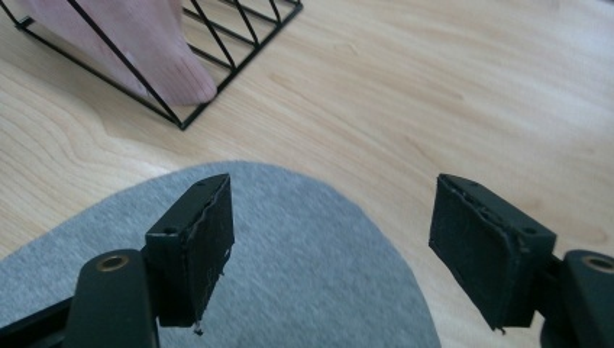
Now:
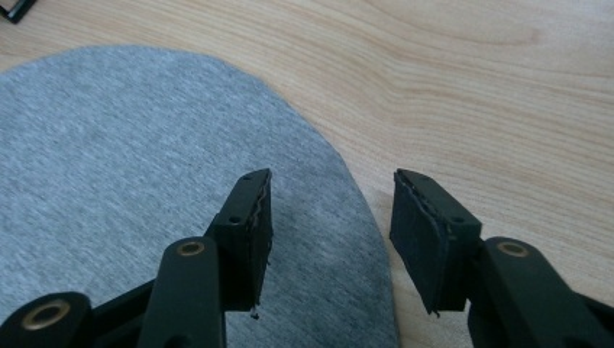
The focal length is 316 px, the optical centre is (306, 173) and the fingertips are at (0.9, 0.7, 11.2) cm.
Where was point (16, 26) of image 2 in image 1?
[183, 133]
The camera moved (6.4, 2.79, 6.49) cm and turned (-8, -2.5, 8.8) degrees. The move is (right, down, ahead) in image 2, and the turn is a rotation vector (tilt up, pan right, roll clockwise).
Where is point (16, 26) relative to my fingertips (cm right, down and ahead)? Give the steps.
Match in image 1: (183, 133)
Lens distortion: small
Without the rotation = (183, 133) rotated by (8, 2.5, -8.8) degrees = (188, 107)
Parallax in x = 188 - 16 = 172 px
Pixels from centre = 188 - 306 = -118 px
Depth = (focal length * move right - pixels from centre * move ahead) / parallax = (316 * 6.4 - (-118) * 6.49) / 172 = (2022.4 - (-765.82)) / 172 = 2788.22 / 172 = 16.2 cm
Right of the camera = (x - centre x) * depth / focal length = (16 - 306) * 16.2 / 316 = -14.9 cm
Down from the camera = (y - centre y) * depth / focal length = (26 - 173) * 16.2 / 316 = -7.5 cm
From the fingertips = (right, down, depth) - fingertips = (-14.9, -7.5, 16.2) - (0.9, 0.7, 11.2) = (-15.8, -8.2, 5.0) cm
Is that point where the fingertips would close? no
